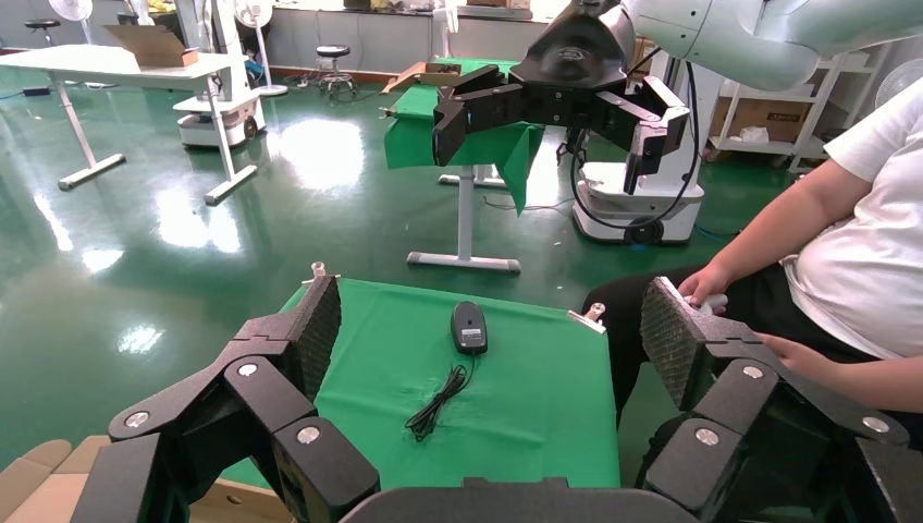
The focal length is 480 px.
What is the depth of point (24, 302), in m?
2.27
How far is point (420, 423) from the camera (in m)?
0.70
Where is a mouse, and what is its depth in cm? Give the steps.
Location: (469, 325)
Opposite edges: (451, 328), (485, 328)
Size in pixels = 485 - 451 = 34 px
Actual size ≈ 6.2 cm
Distance from the camera = focal length · actual size / size in pixels = 480 · 6.2 / 34 = 87.5 cm
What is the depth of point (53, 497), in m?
0.59
